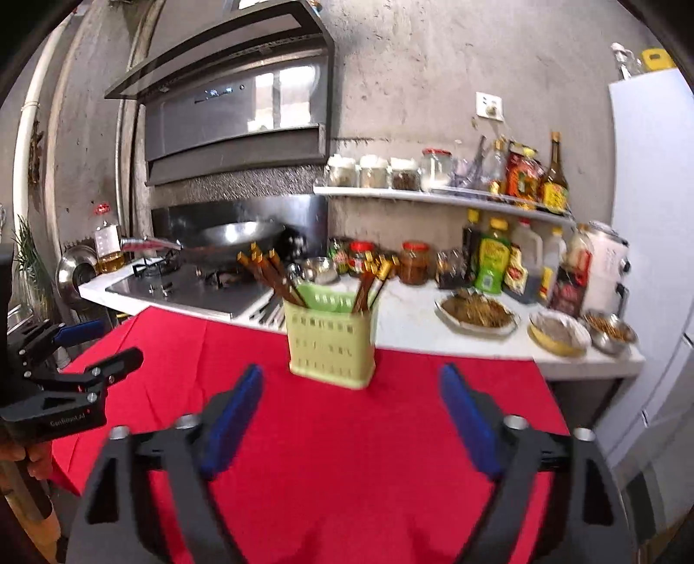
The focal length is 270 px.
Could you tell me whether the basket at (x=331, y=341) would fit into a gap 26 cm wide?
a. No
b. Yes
b

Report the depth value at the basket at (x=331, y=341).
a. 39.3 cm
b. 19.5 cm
a

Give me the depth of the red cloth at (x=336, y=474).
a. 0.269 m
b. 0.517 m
a

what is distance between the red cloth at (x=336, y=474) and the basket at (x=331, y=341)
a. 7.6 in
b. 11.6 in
a

